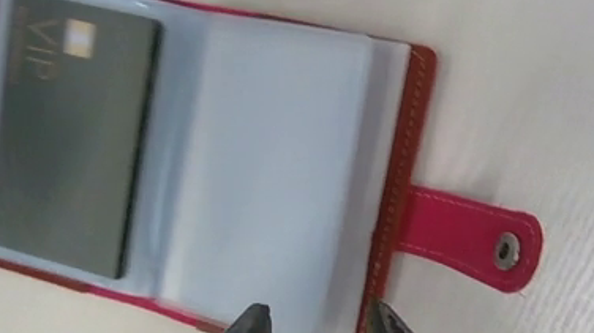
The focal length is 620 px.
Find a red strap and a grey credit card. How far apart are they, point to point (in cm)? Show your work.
Red strap: at (469, 235), depth ~ 19.2 cm
Grey credit card: at (79, 60), depth ~ 20.3 cm
Gap in the image plane ~ 13.9 cm
Depth gap = 20.3 - 19.2 = 1.1 cm
Total distance = sqrt(gap in the image plane**2 + depth gap**2) = sqrt(13.9**2 + 1.1**2) = 13.9 cm
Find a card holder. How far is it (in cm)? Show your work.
Location: (188, 163)
Edge pixels: (190, 324), (250, 14)
Apparent size = sqrt((250 - 190)**2 + (324 - 14)**2) = 316 px
Real size ~ 10.5 cm
Depth = focal length * real size / apparent size = 620 * 10.5 / 316 = 20.6 cm
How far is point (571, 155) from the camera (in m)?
0.185
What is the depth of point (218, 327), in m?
0.211
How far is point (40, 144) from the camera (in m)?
0.210
